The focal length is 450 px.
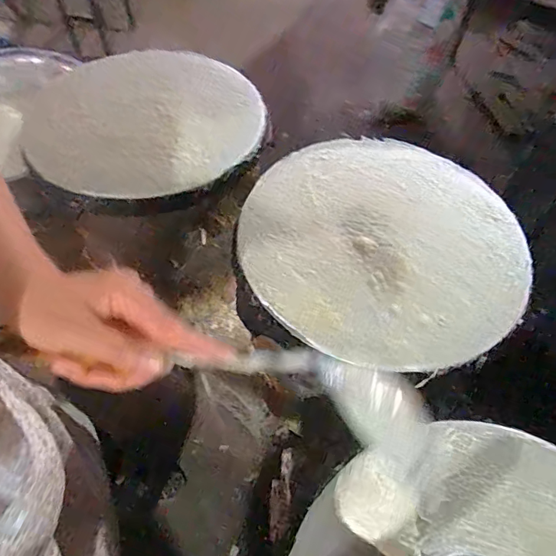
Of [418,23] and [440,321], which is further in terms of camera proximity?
[418,23]

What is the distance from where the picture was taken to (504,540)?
1.352 ft

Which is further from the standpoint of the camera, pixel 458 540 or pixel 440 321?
pixel 440 321

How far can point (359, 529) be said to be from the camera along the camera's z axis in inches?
16.25

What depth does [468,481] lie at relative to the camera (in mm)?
443

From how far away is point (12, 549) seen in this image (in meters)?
0.40

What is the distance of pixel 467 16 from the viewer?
1831 millimetres

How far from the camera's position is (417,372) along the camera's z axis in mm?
507

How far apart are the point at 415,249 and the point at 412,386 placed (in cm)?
18.2

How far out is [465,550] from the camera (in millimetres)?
409

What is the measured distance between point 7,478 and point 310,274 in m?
0.37

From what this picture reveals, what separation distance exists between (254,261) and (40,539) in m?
0.38

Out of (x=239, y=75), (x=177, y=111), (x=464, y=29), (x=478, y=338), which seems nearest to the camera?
(x=478, y=338)

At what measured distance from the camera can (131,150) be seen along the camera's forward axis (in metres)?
0.69

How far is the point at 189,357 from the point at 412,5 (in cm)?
209.3

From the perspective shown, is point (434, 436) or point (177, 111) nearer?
point (434, 436)

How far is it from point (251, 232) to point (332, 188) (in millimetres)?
140

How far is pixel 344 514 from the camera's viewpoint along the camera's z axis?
41.9 cm

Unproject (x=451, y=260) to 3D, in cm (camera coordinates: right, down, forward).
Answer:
(22.3, -2.2, 58.4)

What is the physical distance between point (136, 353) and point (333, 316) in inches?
11.52

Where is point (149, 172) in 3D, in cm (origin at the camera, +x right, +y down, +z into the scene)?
(-19.0, -15.7, 67.2)

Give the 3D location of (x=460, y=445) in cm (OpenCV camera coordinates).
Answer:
(18.7, 17.1, 46.5)

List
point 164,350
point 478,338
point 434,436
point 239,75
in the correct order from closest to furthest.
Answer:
1. point 164,350
2. point 434,436
3. point 478,338
4. point 239,75
